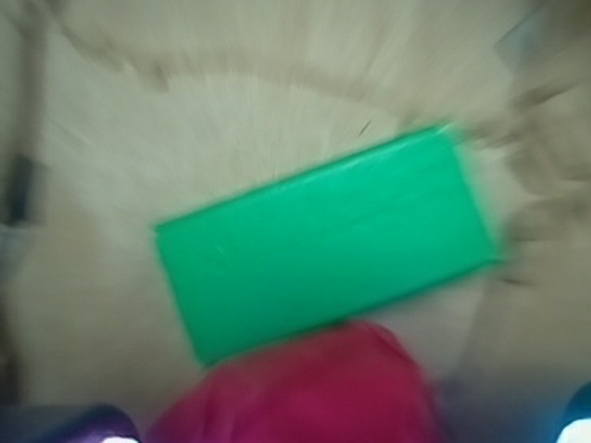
need distance the flat green block @ (323, 256) to pixel (263, 46)
=> 46 millimetres.
Tell me how far into the scene pixel (585, 297) sits, measured from the camera.
=> 103 millimetres.
Camera-to-flat green block @ (323, 256) range?
=> 99 millimetres.
Let me check the distance from pixel (503, 388) to pixel (161, 245).
=> 75 millimetres.
Depth reading at pixel (21, 153)?
=> 112 millimetres.
How far is pixel (87, 189) from me, looking through this camera?
=> 111 millimetres.
Looking at this photo, what's the depth of pixel (263, 46)?
=> 110 millimetres.
